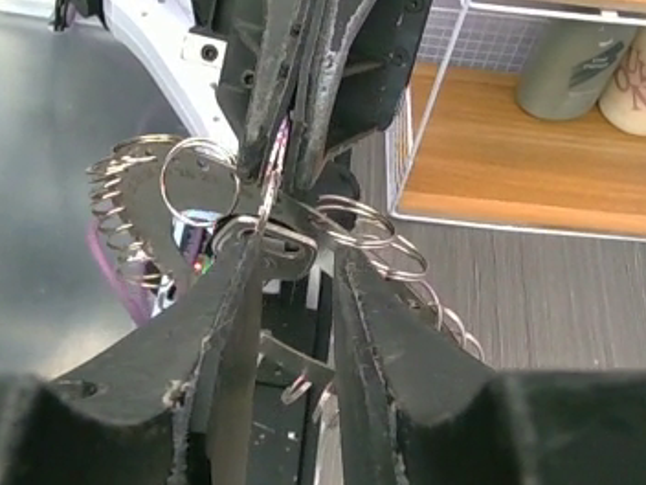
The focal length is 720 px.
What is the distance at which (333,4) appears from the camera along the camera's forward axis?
0.613 feet

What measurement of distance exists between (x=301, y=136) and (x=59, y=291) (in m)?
0.443

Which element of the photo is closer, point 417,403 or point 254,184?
point 417,403

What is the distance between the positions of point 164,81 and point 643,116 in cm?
45.6

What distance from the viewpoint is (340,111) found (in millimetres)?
233

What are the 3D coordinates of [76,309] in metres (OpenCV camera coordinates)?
(-0.191, 0.051, 0.557)

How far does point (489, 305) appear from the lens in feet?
1.991

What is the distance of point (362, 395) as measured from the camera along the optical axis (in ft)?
0.275

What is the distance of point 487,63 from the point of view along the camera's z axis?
73.5 cm

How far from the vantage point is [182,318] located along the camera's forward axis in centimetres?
10.1

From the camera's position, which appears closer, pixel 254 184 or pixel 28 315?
pixel 254 184

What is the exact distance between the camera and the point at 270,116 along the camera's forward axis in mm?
170

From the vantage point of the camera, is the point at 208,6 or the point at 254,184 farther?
the point at 208,6

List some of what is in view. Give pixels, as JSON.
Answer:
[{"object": "fanned-out ring", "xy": [120, 166]}]

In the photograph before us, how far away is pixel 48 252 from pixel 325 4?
0.455 meters

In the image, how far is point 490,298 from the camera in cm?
61.2

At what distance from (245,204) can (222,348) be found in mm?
81

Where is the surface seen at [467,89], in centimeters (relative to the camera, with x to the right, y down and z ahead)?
(14.6, -15.5, 72.0)
